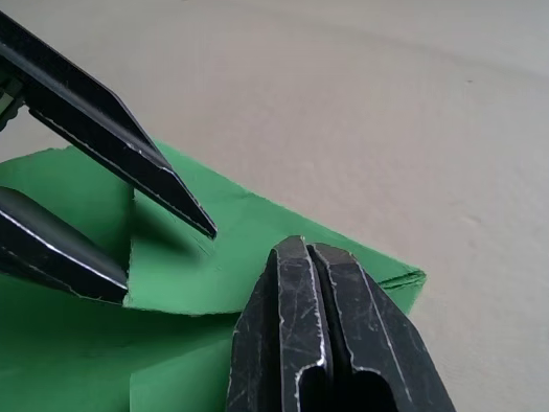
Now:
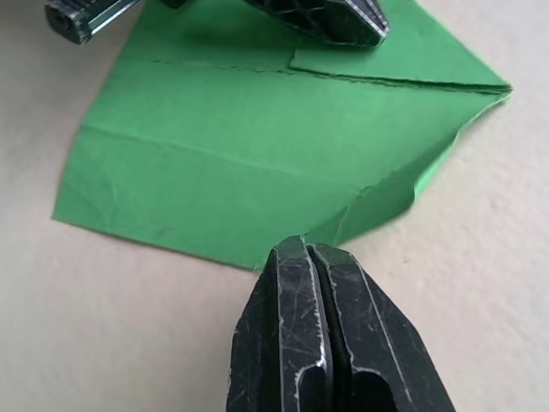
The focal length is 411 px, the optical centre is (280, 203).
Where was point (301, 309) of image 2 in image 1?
on the gripper
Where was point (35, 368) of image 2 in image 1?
out of view
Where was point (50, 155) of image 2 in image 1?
out of view
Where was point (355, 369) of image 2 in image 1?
on the gripper
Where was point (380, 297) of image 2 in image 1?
on the gripper
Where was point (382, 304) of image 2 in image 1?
on the gripper
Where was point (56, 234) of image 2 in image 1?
out of view
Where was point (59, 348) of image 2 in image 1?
out of view
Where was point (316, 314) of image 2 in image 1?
on the gripper
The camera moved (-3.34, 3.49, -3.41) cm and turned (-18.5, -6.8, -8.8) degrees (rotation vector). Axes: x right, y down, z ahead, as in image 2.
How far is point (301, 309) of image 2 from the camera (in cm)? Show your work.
Same point in image 1: it moves with the camera, so can't triangulate
Depth ~ 6.7 cm
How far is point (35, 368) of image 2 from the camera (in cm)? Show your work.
Same point in image 1: out of view, so can't triangulate
Depth ~ 12.7 cm
